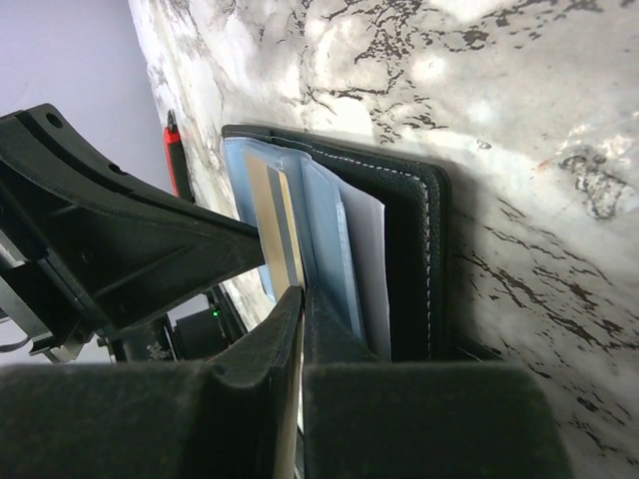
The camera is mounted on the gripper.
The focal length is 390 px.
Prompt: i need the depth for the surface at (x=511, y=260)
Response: Depth: 74 mm.

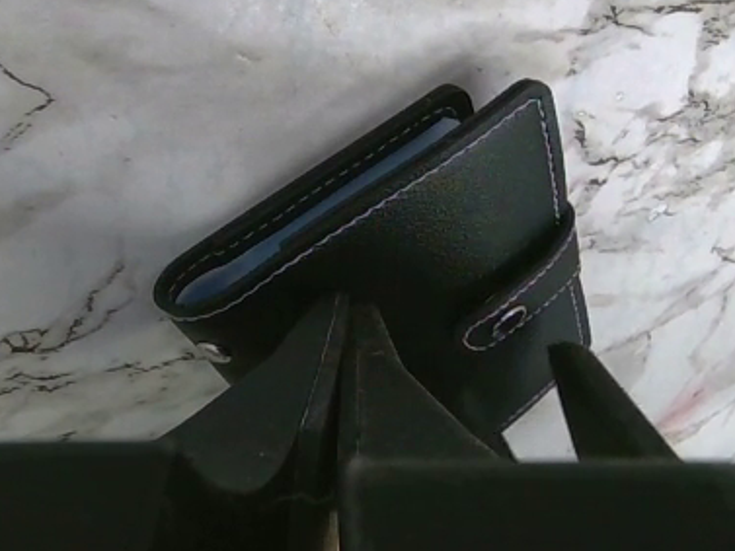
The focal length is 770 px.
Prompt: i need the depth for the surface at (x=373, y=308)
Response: Depth: 139 mm.

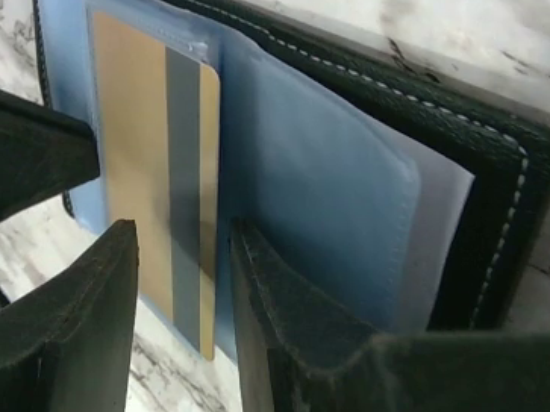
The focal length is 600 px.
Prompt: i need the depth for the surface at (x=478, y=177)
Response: Depth: 96 mm.

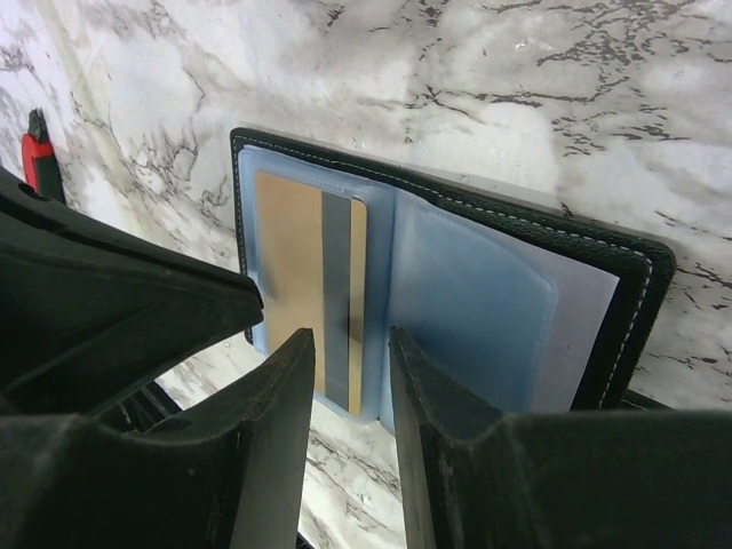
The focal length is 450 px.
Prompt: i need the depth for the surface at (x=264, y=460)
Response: Depth: 72 mm.

